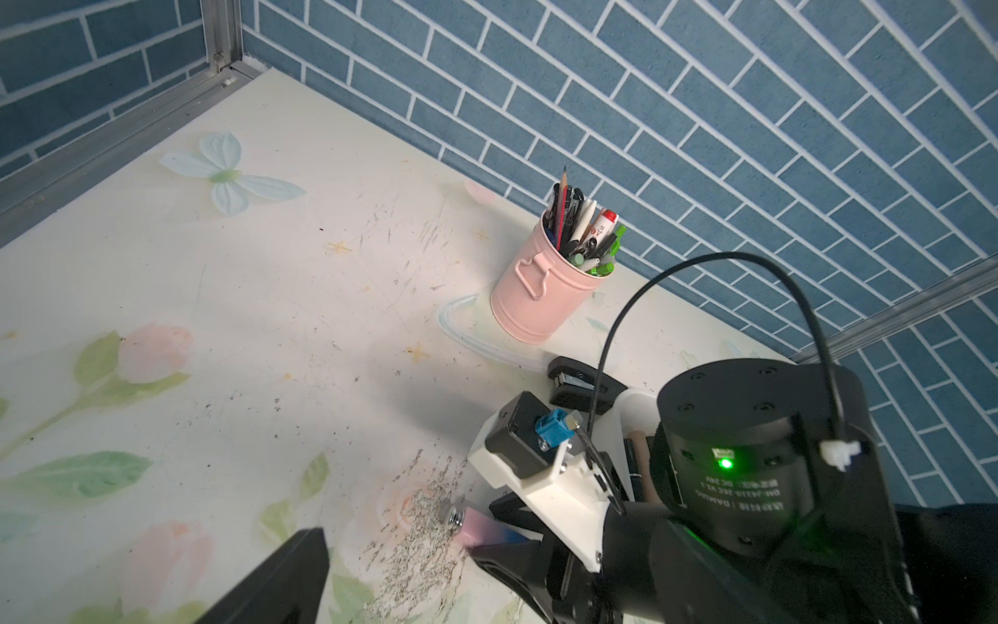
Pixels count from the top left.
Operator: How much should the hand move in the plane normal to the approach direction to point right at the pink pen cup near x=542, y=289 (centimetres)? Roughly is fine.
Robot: 6 centimetres right / 4 centimetres down.
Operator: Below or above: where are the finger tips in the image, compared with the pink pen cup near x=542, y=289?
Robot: Below.
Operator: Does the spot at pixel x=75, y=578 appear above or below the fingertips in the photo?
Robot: Below.
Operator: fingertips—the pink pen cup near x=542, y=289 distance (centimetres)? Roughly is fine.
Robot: 28 centimetres.
